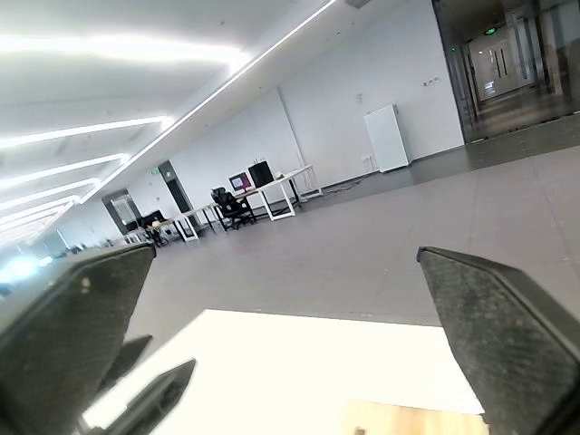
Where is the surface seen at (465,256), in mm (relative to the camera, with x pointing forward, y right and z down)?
(74, 47, 6)

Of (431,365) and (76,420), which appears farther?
(431,365)

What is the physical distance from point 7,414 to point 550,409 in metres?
0.095

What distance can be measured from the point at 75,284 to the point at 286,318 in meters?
0.573

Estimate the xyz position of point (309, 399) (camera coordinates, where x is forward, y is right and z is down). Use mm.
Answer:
(381, 28, 229)

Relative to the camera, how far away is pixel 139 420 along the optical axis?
0.581 feet

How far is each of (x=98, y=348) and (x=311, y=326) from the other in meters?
0.505

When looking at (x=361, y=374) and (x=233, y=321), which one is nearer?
(x=361, y=374)

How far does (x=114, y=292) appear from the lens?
74 millimetres

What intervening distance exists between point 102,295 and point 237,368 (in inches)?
19.49

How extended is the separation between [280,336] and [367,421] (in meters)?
0.251

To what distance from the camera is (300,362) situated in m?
0.457

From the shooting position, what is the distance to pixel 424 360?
1.211ft

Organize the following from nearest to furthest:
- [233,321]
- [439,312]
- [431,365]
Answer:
[439,312] < [431,365] < [233,321]

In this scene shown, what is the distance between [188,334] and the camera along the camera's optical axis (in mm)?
707

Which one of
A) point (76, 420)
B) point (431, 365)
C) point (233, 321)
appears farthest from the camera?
point (233, 321)

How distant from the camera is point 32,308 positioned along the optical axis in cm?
5.1

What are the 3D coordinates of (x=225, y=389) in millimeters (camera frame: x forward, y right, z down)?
(464, -107, 262)

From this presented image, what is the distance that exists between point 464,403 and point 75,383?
0.368m

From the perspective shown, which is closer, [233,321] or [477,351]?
[477,351]

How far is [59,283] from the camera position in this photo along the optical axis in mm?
57

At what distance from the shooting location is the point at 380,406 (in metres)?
0.332

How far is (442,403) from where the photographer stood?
30.6 centimetres
